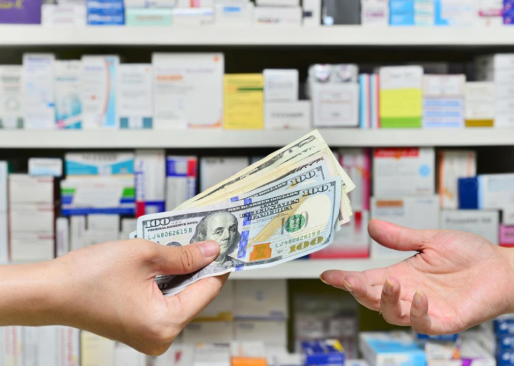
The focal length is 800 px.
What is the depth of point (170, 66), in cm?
76.8
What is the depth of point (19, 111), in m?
0.771
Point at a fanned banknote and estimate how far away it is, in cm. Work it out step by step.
Position in the image: (259, 212)
Endpoints: (130, 237), (347, 176)
Size in pixels = sqrt((347 - 130)^2 + (237 - 176)^2) = 225 px
Physical size: about 16.5 cm
Depth = focal length * physical size / size in pixels = 800 * 16.5 / 225 = 58.7 cm
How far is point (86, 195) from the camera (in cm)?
77.6
